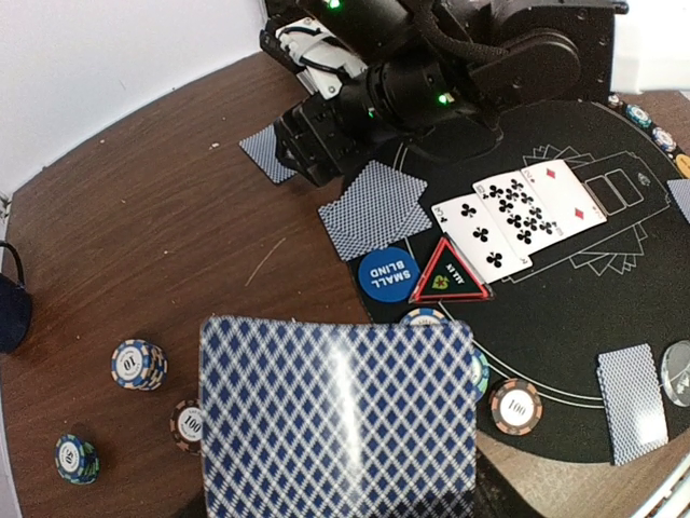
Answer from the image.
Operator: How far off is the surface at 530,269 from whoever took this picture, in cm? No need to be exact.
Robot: 29 cm
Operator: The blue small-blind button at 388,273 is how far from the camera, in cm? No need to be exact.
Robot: 29 cm
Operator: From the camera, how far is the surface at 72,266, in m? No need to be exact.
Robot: 0.33 m
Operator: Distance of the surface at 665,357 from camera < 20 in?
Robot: Yes
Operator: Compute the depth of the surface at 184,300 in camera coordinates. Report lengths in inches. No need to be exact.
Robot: 12 in
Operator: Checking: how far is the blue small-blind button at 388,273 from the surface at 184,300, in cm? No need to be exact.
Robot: 18 cm
